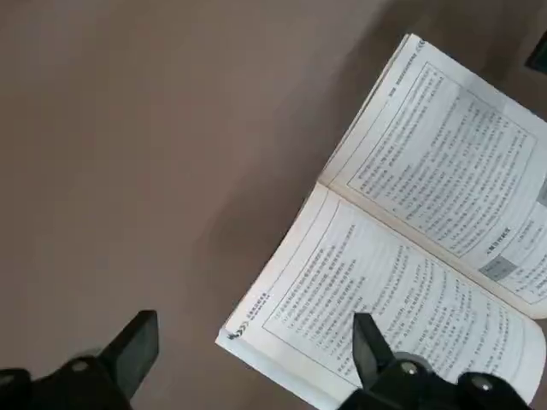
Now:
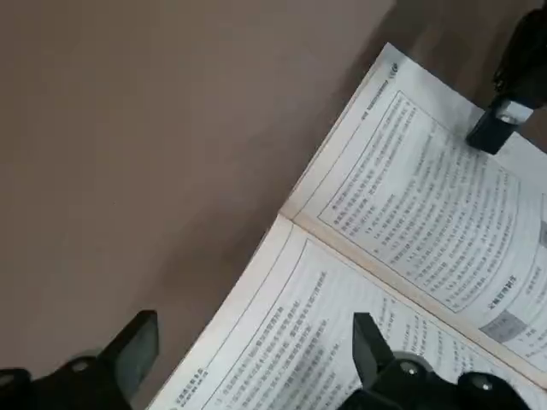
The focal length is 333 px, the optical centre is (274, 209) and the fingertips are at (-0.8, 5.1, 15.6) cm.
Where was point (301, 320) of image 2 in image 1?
[337, 259]
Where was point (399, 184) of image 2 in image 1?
[416, 156]
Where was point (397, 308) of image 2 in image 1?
[411, 253]
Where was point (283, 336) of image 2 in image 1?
[323, 270]
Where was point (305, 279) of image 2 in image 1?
[339, 230]
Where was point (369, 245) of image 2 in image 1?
[388, 205]
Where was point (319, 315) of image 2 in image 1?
[350, 256]
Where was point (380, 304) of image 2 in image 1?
[397, 250]
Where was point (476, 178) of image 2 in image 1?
[491, 143]
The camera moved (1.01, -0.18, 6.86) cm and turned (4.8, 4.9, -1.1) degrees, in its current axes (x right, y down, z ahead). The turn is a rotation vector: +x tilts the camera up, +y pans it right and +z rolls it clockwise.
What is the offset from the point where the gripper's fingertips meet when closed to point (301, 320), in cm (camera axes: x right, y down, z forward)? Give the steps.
Same point in image 1: (337, 259)
Lens distortion: small
With the camera's turn undone = (337, 259) rotated by (-4.8, -4.9, 1.1) degrees = (307, 288)
Disparity in y = 288 - 320 = -32 px
Pixels from centre = 288 - 209 = 79 px
Depth = (focal length × move down - pixels from centre × move ahead) / disparity = (333 × (-0.18) - 79 × 6.86) / (-32) = (-59.94 - 541.94) / (-32) = -601.88 / (-32) = 18.8 cm
Right of the camera = (x - centre x) × depth / focal length = (301 - 274) × 18.8 / 333 = 1.5 cm
Down from the camera = (y - centre y) × depth / focal length = (320 - 209) × 18.8 / 333 = 6.3 cm
Offset = (right, down, depth) - fingertips = (1.5, 6.3, 18.8) - (-0.8, 5.1, 15.6) = (2.3, 1.2, 3.2) cm
If I closed now, would that point be between the fingertips? no
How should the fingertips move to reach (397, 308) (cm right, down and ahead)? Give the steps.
Same point in image 1: (411, 253)
Lens distortion: small
With the camera's turn undone = (411, 253) rotated by (-4.8, -4.9, 1.1) degrees = (379, 282)
Disparity in y = 282 - 308 = -26 px
Pixels from centre = 282 - 209 = 73 px
Depth = (focal length × move down - pixels from centre × move ahead) / disparity = (333 × (-0.18) - 73 × 6.86) / (-26) = (-59.94 - 500.78) / (-26) = -560.72 / (-26) = 21.6 cm
Right of the camera = (x - centre x) × depth / focal length = (397 - 274) × 21.6 / 333 = 8.0 cm
Down from the camera = (y - centre y) × depth / focal length = (308 - 209) × 21.6 / 333 = 6.4 cm
Offset = (right, down, depth) - fingertips = (8.0, 6.4, 21.6) - (-0.8, 5.1, 15.6) = (8.8, 1.3, 6.0) cm
If I closed now, would that point be between the fingertips? no
